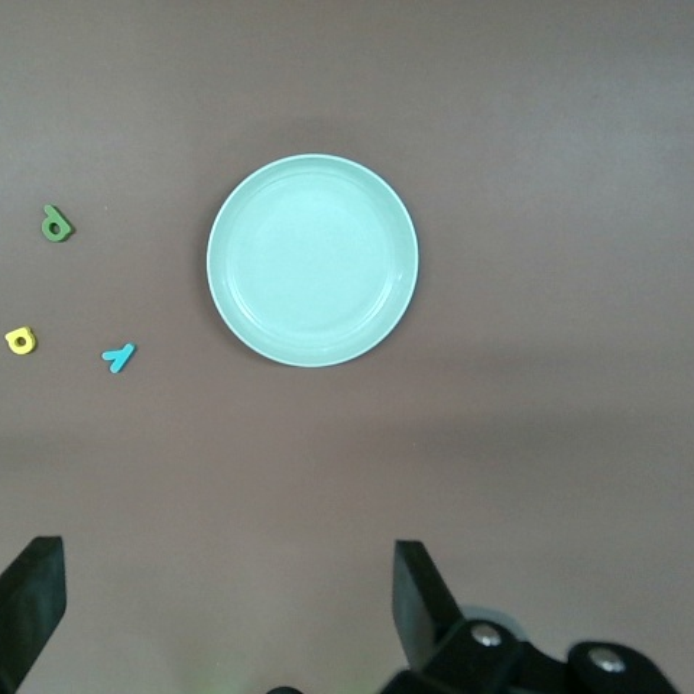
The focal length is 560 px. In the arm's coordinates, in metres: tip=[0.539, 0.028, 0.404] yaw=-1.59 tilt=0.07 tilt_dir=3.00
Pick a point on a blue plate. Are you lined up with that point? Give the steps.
Blue plate: at (314, 246)
Spot straight below the gripper: (259, 335)
Gap right in the image ≈ 0.055 m
Gap up in the image ≈ 0.085 m
Image right, in the arm's axes = (cos(yaw), sin(yaw)) = (cos(-1.59), sin(-1.59)) = (-0.019, -1.000)
Image up, in the arm's axes = (-sin(yaw), cos(yaw)) = (1.000, -0.019)
Move = gap right × image right + gap up × image up = 0.055 × (-0.019, -1.000) + 0.085 × (1.000, -0.019) = (0.084, -0.057) m
New position = tip + move = (0.539, 0.028) + (0.084, -0.057) = (0.623, -0.029) m
Distance to move = √(0.084² + (-0.057)²) = 0.102 m
Lined up (within 0.02 m)? 0.102 ≥ 0.02, so no
